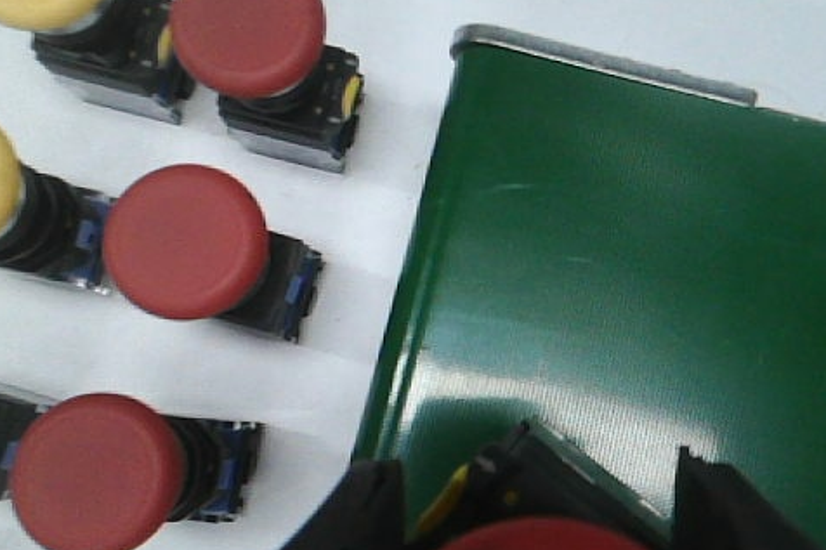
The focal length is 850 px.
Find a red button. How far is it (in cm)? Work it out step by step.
Pixel: (96, 476)
Edges: (52, 549), (139, 403)
Size in the image = √((139 - 52)² + (549 - 403)²) = 170 px
Real size ≈ 3.7 cm
Depth = focal length × real size / size in the image = 850 × 3.7 / 170 = 18.5 cm
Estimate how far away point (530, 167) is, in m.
0.218
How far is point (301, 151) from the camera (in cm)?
26.6
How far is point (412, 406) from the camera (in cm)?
20.9
